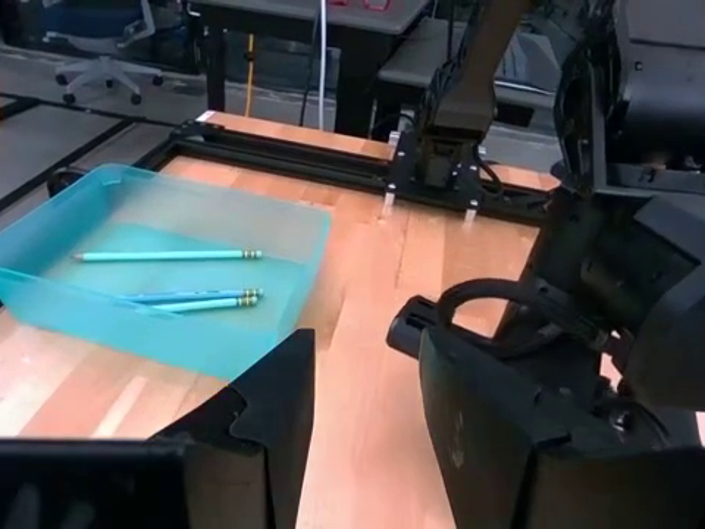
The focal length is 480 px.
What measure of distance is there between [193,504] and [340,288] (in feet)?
1.495

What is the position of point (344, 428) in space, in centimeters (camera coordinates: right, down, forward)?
(-0.7, 12.5, 36.2)

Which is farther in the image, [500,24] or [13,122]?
[13,122]

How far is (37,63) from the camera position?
3529mm

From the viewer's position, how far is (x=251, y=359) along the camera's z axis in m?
0.355

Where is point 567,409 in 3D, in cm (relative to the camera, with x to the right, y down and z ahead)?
(3.1, 2.1, 7.0)

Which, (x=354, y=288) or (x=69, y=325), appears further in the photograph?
(x=354, y=288)

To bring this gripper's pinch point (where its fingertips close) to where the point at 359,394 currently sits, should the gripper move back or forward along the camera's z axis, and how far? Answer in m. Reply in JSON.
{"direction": "forward", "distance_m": 0.278}

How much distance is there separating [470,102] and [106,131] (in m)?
2.898

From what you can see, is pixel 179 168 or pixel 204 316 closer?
pixel 204 316

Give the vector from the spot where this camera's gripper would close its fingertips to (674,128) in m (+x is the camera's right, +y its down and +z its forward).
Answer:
(0.139, -0.081, 0.109)

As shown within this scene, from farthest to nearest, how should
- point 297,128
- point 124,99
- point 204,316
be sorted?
point 124,99
point 297,128
point 204,316

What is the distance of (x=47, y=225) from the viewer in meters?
0.426

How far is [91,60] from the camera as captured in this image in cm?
346.0

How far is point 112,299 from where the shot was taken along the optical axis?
35.0 centimetres

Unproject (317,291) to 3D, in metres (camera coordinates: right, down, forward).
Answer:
(-0.036, 0.028, 0.483)

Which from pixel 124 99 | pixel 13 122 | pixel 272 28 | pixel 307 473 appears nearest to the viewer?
pixel 307 473

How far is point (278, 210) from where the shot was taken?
1.647 ft

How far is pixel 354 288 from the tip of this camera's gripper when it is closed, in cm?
38.3

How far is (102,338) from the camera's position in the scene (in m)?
0.380

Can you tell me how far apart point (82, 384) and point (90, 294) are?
7.1 centimetres

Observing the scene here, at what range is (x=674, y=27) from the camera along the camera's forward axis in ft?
0.742

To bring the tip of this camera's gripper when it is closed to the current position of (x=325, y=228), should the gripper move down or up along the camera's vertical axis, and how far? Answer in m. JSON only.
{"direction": "up", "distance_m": 0.056}

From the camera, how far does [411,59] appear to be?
96.2cm

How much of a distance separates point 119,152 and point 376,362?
2.729 meters

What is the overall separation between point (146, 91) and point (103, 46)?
39.6 centimetres

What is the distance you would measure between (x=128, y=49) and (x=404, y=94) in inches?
130.19
